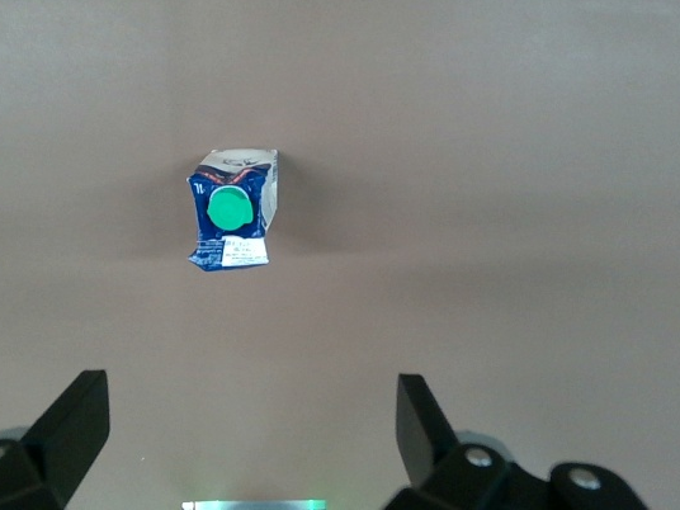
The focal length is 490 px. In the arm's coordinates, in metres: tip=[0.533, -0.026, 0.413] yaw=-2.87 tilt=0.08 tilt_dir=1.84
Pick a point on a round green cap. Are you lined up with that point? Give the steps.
Round green cap: at (228, 206)
Going straight down, the gripper lands at: (275, 205)
Error right in the picture ~ -0.032 m
Error up in the picture ~ 0.020 m
Picture right, in the arm's axes = (cos(yaw), sin(yaw)) = (cos(-2.87), sin(-2.87)) = (-0.963, -0.268)
Picture up, in the arm's axes = (-sin(yaw), cos(yaw)) = (0.268, -0.963)
Move = error right * picture right + error up * picture up = -0.032 * (-0.963, -0.268) + 0.020 * (0.268, -0.963) = (0.036, -0.011) m
Goal = tip + move = (0.533, -0.026) + (0.036, -0.011) = (0.569, -0.037) m
Length of the move = sqrt(0.036**2 + (-0.011)**2) = 0.038 m
Lined up (within 0.02 m)? 0.038 >= 0.02, so no
